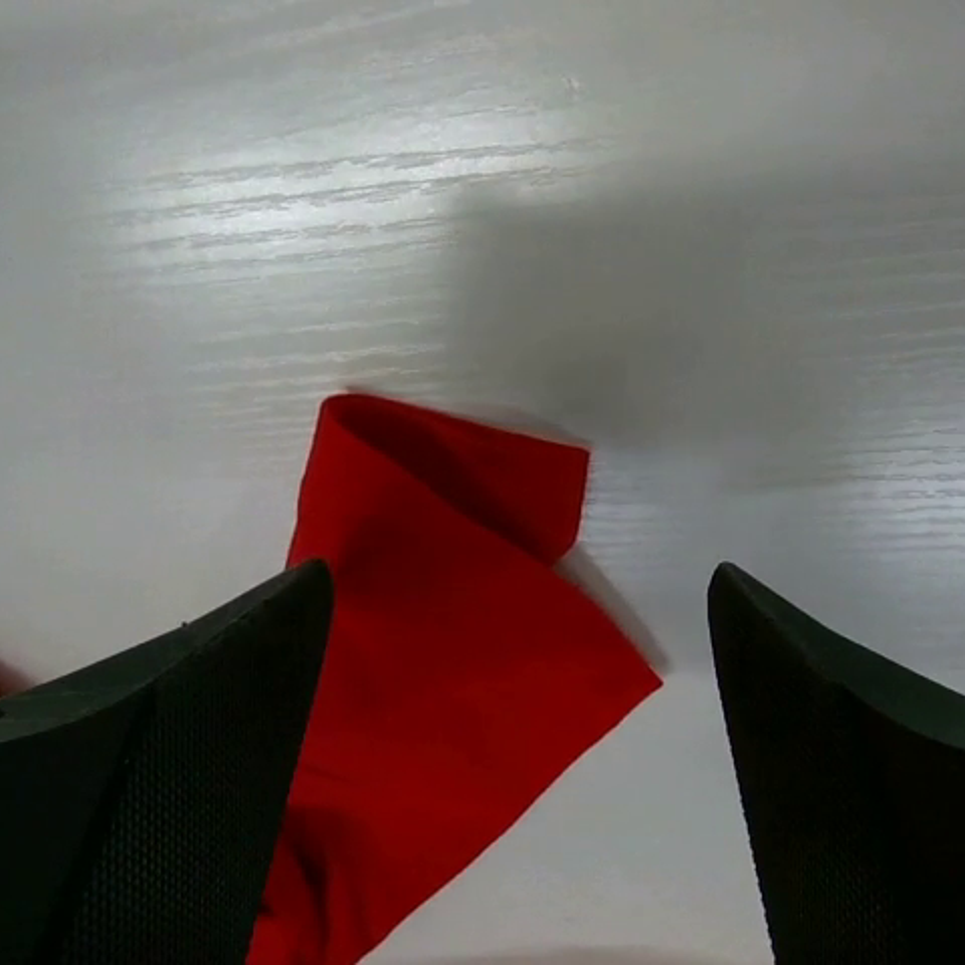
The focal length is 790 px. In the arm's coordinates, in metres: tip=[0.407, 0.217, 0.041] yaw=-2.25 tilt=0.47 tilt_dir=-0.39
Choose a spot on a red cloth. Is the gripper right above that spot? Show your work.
Red cloth: pixel (475, 672)
Spot straight below the gripper: (539, 518)
Offset right in the picture ≈ -0.015 m
Offset up in the picture ≈ -0.040 m
Picture right, in the arm's axes = (cos(yaw), sin(yaw)) = (cos(-2.25), sin(-2.25)) = (-0.628, -0.778)
Picture up, in the arm's axes = (-sin(yaw), cos(yaw)) = (0.778, -0.628)
Move = offset right × picture right + offset up × picture up = -0.015 × (-0.628, -0.778) + (-0.040) × (0.778, -0.628) = (-0.022, 0.037) m
Target = tip + move = (0.407, 0.217) + (-0.022, 0.037) = (0.385, 0.254) m
Length of the move = √((-0.022)² + 0.037²) = 0.043 m
Lined up (within 0.02 m)? 0.043 ≥ 0.02, so no
